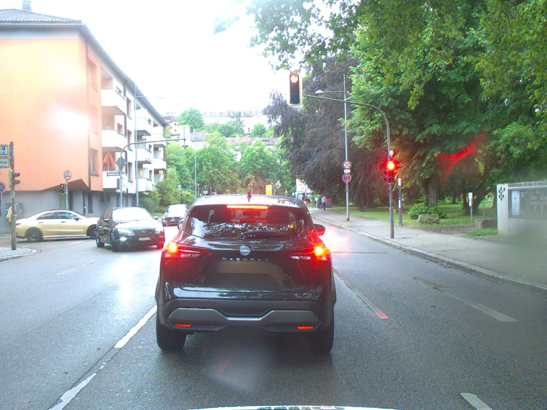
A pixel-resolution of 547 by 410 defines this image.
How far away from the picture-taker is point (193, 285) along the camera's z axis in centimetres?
499

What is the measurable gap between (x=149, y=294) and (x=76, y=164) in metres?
26.2

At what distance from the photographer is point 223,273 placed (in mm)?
5110

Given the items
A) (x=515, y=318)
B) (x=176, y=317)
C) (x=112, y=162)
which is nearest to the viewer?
(x=176, y=317)

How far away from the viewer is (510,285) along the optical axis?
10899 mm

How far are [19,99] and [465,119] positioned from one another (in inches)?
1041

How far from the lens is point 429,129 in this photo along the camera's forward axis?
31.9 metres

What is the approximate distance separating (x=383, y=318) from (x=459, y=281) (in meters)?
4.53

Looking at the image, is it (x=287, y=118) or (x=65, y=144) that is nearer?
(x=65, y=144)

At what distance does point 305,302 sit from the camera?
507cm

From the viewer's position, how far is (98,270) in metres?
13.3

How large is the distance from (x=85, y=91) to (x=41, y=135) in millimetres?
3836

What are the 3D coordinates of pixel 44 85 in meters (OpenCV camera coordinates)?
(-13.74, -6.83, 33.13)

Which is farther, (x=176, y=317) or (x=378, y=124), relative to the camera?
(x=378, y=124)

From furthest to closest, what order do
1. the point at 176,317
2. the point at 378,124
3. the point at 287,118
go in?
1. the point at 287,118
2. the point at 378,124
3. the point at 176,317

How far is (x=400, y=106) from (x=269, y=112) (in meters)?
30.8

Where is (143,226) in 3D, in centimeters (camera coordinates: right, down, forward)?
(-449, 70, 1897)

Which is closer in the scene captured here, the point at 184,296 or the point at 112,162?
the point at 184,296

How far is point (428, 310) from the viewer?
8117mm

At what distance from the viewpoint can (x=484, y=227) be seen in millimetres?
22621

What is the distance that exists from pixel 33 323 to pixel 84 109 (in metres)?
29.2

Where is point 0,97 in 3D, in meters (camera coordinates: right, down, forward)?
(-16.36, -6.14, 32.93)

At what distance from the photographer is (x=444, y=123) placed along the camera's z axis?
109 feet
